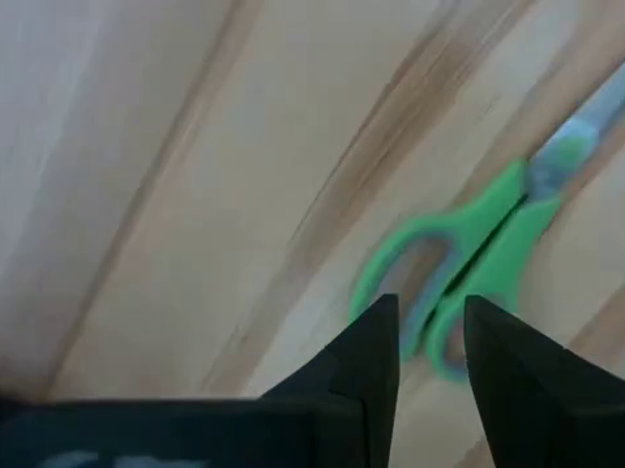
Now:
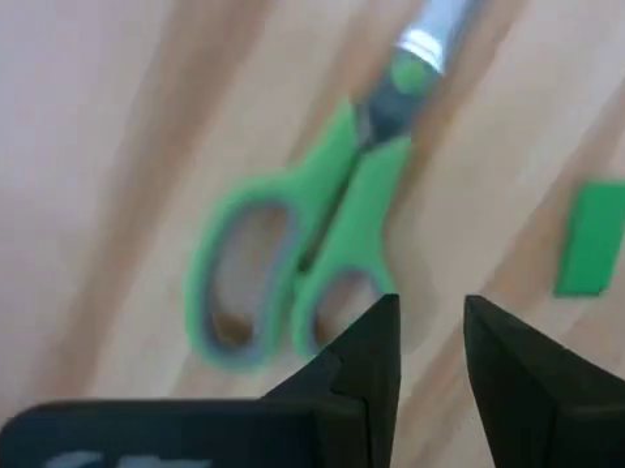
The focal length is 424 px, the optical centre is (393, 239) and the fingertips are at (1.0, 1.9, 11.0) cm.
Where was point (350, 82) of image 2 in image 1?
[515, 149]
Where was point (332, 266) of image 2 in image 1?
[472, 292]
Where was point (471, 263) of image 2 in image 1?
[585, 300]
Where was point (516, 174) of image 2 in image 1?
out of view
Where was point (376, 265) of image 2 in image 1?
[510, 294]
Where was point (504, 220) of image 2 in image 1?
[619, 268]
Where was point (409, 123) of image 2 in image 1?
[559, 184]
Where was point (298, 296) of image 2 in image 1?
[441, 315]
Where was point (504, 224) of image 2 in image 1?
[618, 271]
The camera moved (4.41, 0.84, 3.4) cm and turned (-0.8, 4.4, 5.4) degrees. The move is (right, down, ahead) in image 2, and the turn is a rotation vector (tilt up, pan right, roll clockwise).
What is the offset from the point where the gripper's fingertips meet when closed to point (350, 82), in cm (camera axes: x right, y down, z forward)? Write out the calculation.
Match in image 1: (515, 149)
Lens distortion: small
With the camera's turn undone = (515, 149) rotated by (0.8, -4.4, -5.4) degrees = (472, 135)
Disparity in x = 472 − 350 = 122 px
Pixels from centre = 472 − 393 = 79 px
Depth = (focal length × move right − pixels from centre × move ahead) / disparity = (424 × 4.41 − 79 × 3.4) / 122 = (1869.84 − 268.6) / 122 = 1601.24 / 122 = 13.1 cm
Right of the camera = (x − centre x) × depth / focal length = (350 − 393) × 13.1 / 424 = -1.3 cm
Down from the camera = (y − centre y) × depth / focal length = (82 − 239) × 13.1 / 424 = -4.9 cm
From the fingertips = (right, down, depth) − fingertips = (-1.3, -4.9, 13.1) − (1.0, 1.9, 11.0) = (-2.3, -6.8, 2.1) cm
If I closed now, would that point be between the fingertips? no
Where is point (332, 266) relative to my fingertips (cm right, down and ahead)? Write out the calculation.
Match in image 1: (472, 292)
Lens distortion: small
With the camera's turn undone = (472, 292) rotated by (0.8, -4.4, -5.4) degrees = (443, 279)
Disparity in x = 443 − 332 = 111 px
Pixels from centre = 443 − 393 = 50 px
Depth = (focal length × move right − pixels from centre × move ahead) / disparity = (424 × 4.41 − 50 × 3.4) / 111 = (1869.84 − 170) / 111 = 1699.84 / 111 = 15.3 cm
Right of the camera = (x − centre x) × depth / focal length = (332 − 393) × 15.3 / 424 = -2.2 cm
Down from the camera = (y − centre y) × depth / focal length = (266 − 239) × 15.3 / 424 = 1.0 cm
From the fingertips = (right, down, depth) − fingertips = (-2.2, 1.0, 15.3) − (1.0, 1.9, 11.0) = (-3.2, -0.9, 4.3) cm
If I closed now, would that point be between the fingertips? no
